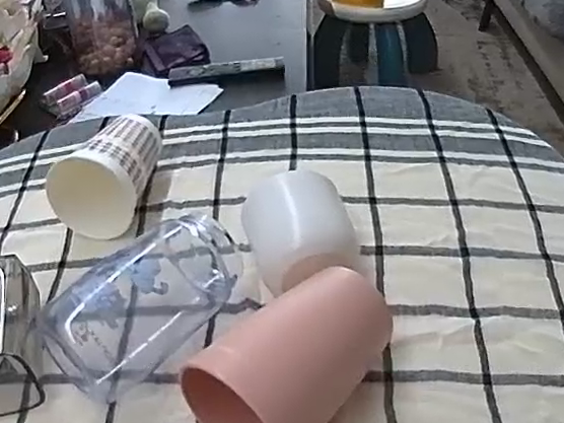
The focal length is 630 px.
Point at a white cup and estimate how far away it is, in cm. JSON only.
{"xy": [300, 227], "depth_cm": 37.3}
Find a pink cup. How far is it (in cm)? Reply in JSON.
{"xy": [285, 364], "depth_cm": 29.5}
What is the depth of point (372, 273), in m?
0.419
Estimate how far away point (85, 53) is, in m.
0.836
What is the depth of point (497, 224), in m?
0.441
